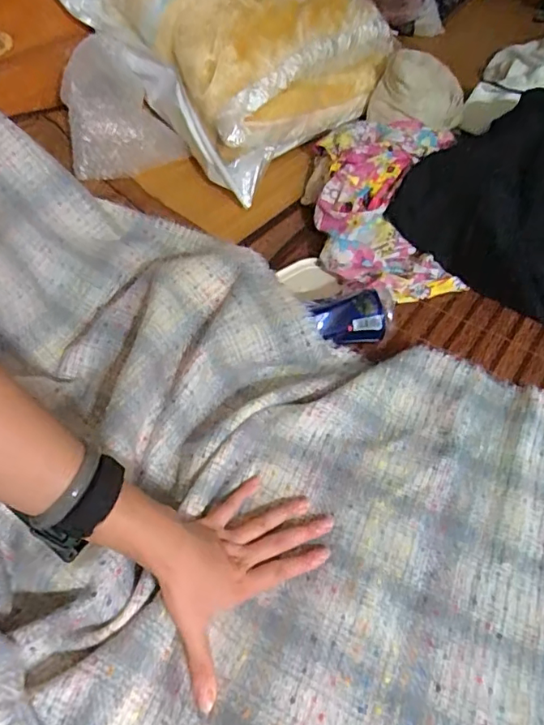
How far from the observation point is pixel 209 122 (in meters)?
0.767

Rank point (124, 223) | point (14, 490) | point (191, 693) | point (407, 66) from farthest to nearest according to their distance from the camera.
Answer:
point (407, 66) → point (124, 223) → point (191, 693) → point (14, 490)

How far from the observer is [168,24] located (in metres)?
0.762

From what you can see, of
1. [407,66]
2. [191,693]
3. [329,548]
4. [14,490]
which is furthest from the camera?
[407,66]

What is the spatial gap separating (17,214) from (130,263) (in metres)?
0.149

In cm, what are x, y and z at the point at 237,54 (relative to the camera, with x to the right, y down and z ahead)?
(-4.9, -44.2, 74.8)

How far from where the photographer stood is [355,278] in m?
0.708

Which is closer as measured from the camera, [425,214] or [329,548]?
[329,548]

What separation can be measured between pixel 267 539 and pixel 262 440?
0.110 meters

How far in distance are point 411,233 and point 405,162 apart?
3.98 inches

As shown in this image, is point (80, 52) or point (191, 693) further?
point (80, 52)

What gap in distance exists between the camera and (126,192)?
780 millimetres

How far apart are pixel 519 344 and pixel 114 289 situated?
0.520m

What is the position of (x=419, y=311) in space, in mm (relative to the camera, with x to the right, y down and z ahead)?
(198, -69, 709)

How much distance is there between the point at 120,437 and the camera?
0.538 m

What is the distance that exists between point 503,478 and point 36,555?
45.6cm

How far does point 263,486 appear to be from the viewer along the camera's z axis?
568mm

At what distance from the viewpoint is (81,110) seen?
28.91 inches

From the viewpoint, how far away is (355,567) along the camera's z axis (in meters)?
0.511

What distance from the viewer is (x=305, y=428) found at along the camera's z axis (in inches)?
23.24

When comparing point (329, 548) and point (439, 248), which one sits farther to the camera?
point (439, 248)

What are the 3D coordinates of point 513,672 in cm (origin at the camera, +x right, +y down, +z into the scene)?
(20.2, 25.9, 45.7)

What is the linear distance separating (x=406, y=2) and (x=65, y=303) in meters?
0.926
